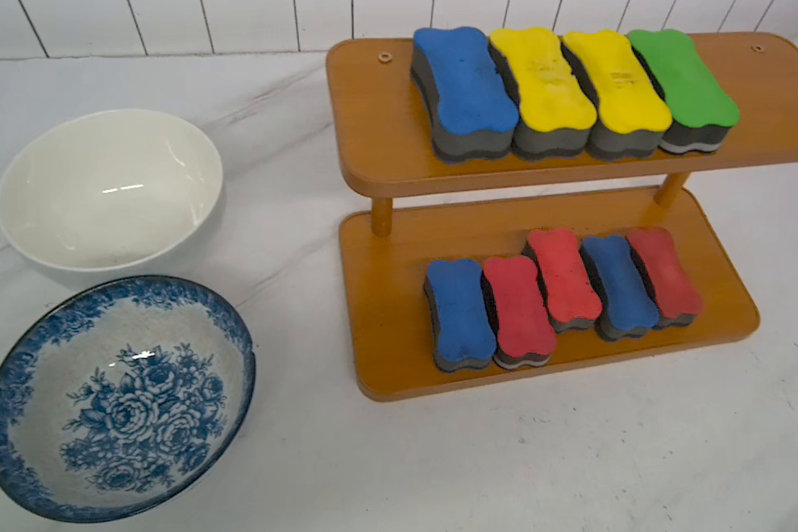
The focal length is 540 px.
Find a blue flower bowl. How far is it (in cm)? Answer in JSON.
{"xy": [118, 397], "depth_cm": 30.1}
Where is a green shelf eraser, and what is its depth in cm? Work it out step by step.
Location: (682, 81)
Opposite edges: (670, 30), (706, 152)
Apparent size = sqrt((706 - 670)^2 + (152 - 30)^2) = 127 px
Actual size: about 7.0 cm
Depth = focal length * actual size / apparent size = 540 * 7.0 / 127 = 29.8 cm
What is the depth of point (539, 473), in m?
0.324
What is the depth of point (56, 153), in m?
0.329
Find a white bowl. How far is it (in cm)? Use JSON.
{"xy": [109, 199], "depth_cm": 35.8}
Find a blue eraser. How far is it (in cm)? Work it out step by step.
Location: (459, 81)
Opposite edges: (425, 104), (503, 81)
Apparent size = sqrt((503 - 425)^2 + (104 - 81)^2) = 81 px
Actual size: about 3.7 cm
Depth = focal length * actual size / apparent size = 540 * 3.7 / 81 = 24.7 cm
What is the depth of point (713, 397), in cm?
36.7
